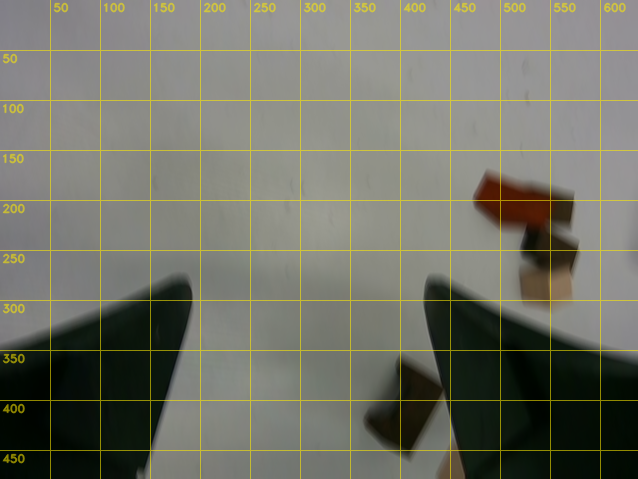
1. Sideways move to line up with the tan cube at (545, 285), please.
20.5 cm right
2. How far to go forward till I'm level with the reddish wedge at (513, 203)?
15.9 cm
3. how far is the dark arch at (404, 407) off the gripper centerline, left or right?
6.8 cm right
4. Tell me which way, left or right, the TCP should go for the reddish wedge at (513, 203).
Right
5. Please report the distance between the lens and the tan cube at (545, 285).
34.3 cm
